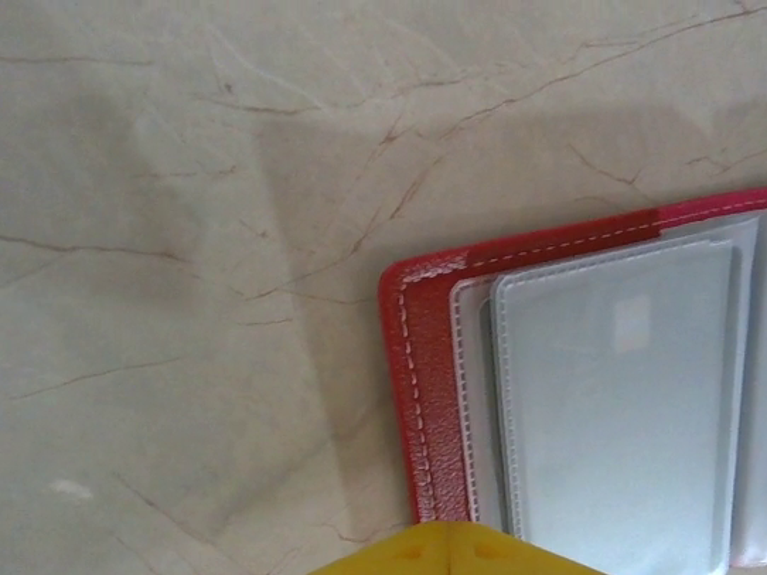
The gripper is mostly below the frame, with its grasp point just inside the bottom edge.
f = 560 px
what is distance of the card holder near <422, 411> to the camera
Roughly is fine.
10 centimeters
